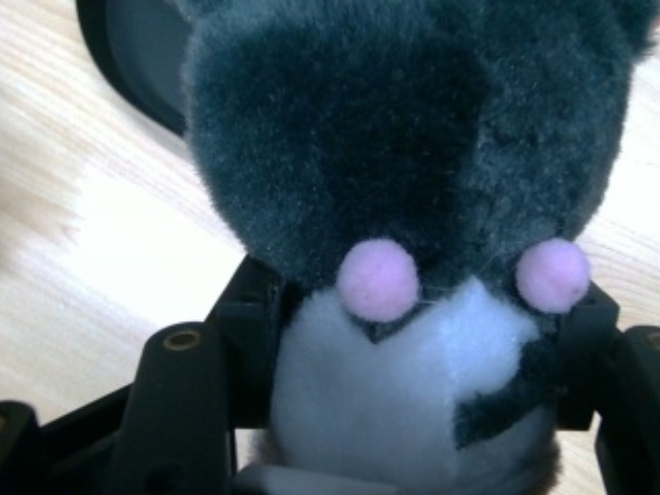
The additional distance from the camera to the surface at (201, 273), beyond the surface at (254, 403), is 8.6 inches.
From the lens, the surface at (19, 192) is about 12.0 inches away.
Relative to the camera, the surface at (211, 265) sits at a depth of 11.7 inches.
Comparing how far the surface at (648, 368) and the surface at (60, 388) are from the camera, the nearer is the surface at (648, 368).
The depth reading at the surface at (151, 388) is 2.5 inches.
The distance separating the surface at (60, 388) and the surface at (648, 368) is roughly 13.6 inches.
